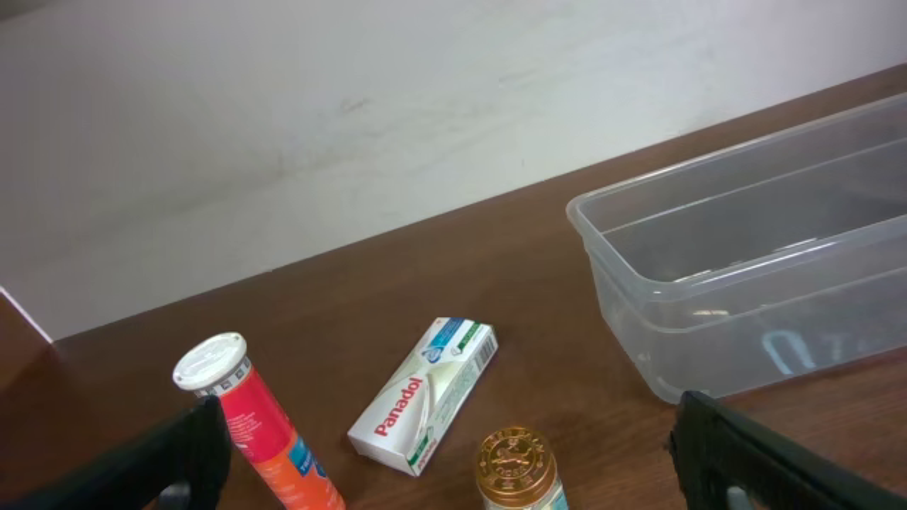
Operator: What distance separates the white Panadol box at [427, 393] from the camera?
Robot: 30.6 centimeters
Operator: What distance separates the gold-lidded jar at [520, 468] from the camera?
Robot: 21.0 centimeters
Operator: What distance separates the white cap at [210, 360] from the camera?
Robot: 20.2 centimeters
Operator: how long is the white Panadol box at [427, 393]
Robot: 11.9 centimeters
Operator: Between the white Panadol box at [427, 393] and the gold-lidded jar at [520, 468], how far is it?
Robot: 10.8 centimeters
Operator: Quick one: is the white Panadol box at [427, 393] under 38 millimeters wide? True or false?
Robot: False
